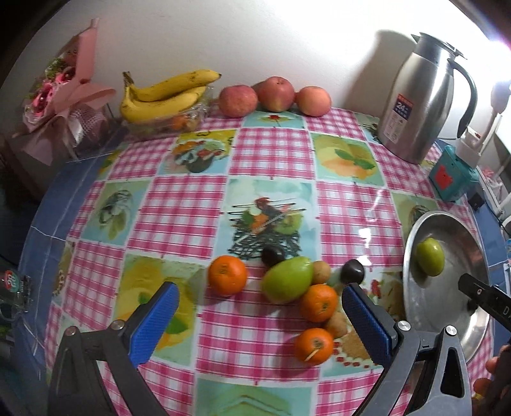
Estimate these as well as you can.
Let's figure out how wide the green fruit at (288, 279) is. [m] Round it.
0.04 m, roughly.
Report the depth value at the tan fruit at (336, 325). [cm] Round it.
It's roughly 16 cm from the lens.
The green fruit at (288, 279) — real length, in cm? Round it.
5 cm end to end.
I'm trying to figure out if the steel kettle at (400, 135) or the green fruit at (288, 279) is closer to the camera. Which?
The green fruit.
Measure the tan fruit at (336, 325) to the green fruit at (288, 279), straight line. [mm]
Just about 68 mm.
